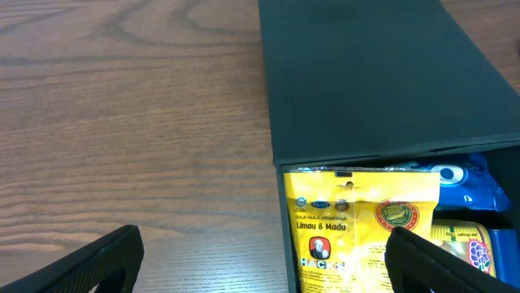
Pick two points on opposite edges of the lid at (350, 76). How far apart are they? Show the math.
Real size ≈ 20.0 cm
Edges: (267, 82), (493, 66)
Size in pixels = √((493 − 267)² + (82 − 66)²) = 227 px
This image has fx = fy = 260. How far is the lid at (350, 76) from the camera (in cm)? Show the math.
Distance from the camera = focal length × real size / size in pixels = 260 × 20.0 / 227 = 22.9 cm
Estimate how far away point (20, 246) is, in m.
0.290
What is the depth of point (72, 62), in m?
0.317
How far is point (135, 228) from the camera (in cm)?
9.3
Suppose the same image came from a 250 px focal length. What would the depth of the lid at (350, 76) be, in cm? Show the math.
Distance from the camera = focal length × real size / size in pixels = 250 × 20.0 / 227 = 22.0 cm
